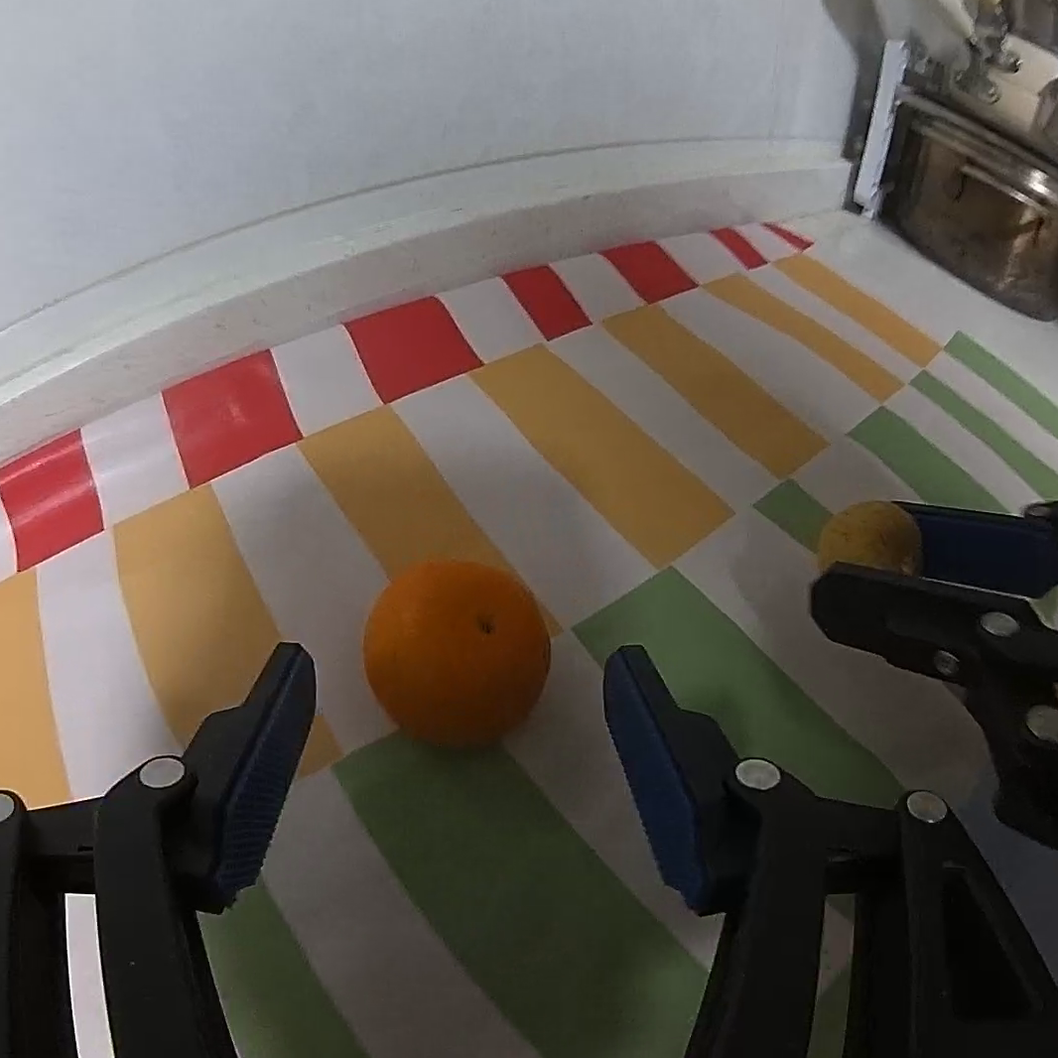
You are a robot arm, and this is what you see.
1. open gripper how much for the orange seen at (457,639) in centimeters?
Around 3.9 cm
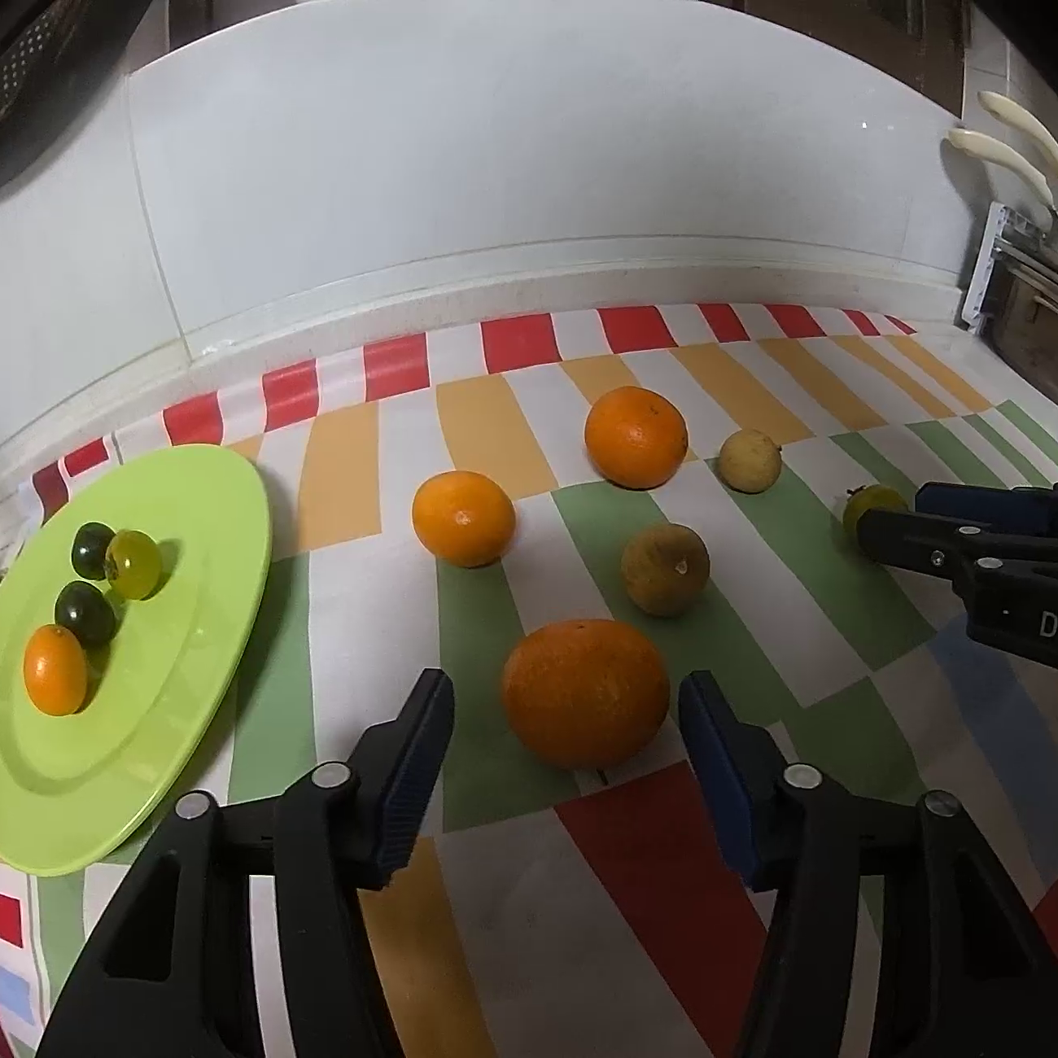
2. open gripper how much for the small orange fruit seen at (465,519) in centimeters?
Around 3.5 cm
